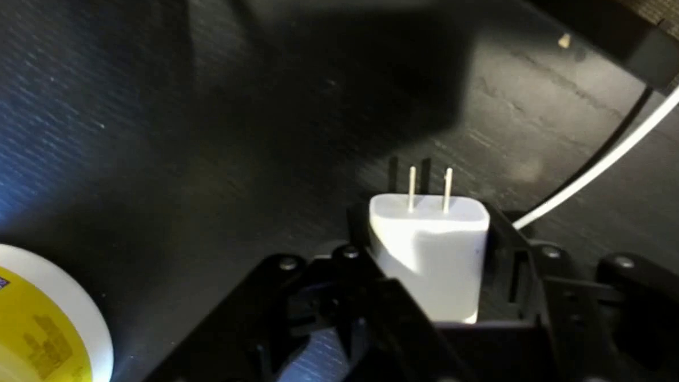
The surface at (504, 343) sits 9.0 centimeters from the camera.
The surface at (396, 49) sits 15.6 centimeters from the camera.
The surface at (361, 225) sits 14.7 centimeters from the camera.
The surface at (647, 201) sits 16.1 centimeters from the camera.
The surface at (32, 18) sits 17.3 centimeters from the camera.
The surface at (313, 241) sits 18.8 centimeters from the camera.
